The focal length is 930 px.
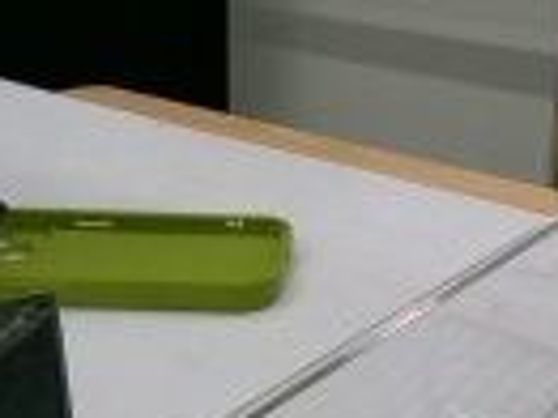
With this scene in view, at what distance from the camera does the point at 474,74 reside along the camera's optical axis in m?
1.60

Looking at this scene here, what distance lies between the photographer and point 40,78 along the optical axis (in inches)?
67.06

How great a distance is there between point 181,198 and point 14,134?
0.17 meters

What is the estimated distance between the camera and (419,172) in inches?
23.78

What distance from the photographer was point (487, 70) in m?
1.59

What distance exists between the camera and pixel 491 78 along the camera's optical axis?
5.199ft

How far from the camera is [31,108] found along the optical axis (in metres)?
0.68

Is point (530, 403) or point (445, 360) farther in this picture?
point (530, 403)

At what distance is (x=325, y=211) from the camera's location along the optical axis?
18.94 inches

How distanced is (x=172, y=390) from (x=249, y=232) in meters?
0.13

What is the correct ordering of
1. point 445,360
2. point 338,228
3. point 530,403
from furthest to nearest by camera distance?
point 338,228, point 530,403, point 445,360

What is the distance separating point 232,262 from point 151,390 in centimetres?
10.2

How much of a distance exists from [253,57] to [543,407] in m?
1.68

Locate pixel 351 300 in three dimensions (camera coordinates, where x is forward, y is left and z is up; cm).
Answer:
(38.1, -3.1, -3.8)

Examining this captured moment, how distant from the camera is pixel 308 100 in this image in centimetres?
186.5

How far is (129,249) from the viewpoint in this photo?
0.43 m

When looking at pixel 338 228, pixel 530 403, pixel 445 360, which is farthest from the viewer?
pixel 338 228

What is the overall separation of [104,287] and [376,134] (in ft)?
4.68

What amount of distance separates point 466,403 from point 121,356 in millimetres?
145

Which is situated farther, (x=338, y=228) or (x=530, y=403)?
(x=338, y=228)

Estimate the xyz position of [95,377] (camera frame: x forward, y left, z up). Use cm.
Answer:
(33.3, 6.3, -5.9)

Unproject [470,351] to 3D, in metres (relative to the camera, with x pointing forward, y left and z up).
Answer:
(0.243, -0.052, -0.038)
